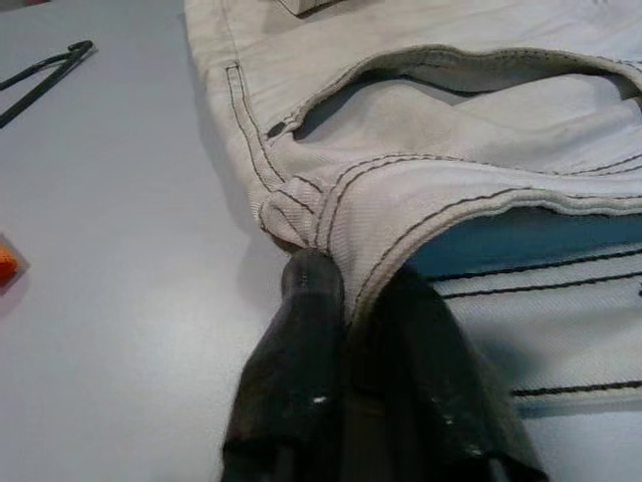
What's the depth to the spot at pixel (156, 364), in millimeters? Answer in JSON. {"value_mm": 111}
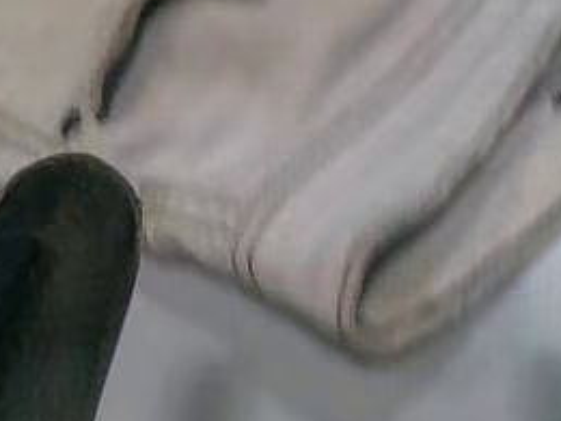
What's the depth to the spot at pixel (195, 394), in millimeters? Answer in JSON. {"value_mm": 188}
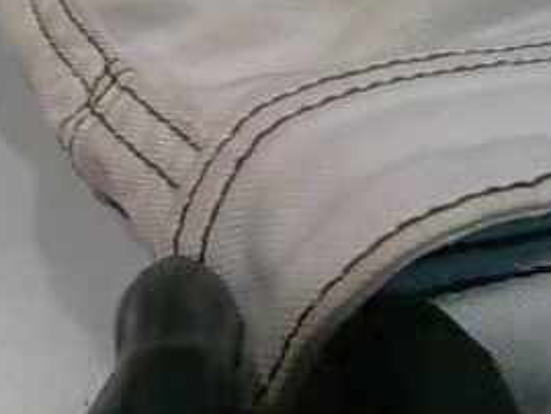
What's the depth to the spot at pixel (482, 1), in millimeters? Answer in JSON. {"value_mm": 128}
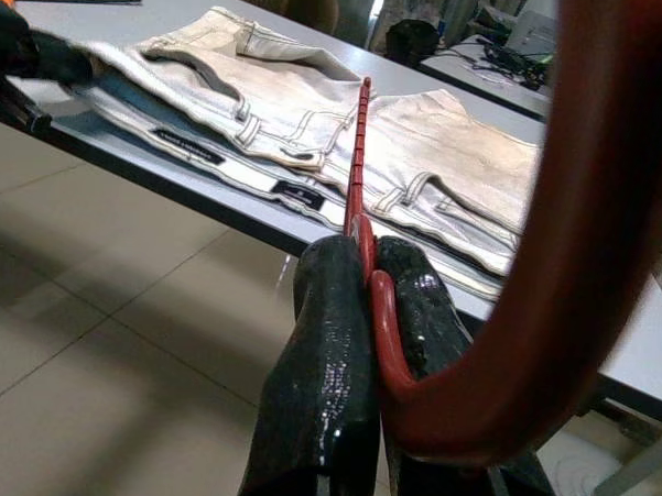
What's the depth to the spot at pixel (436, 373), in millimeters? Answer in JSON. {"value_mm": 60}
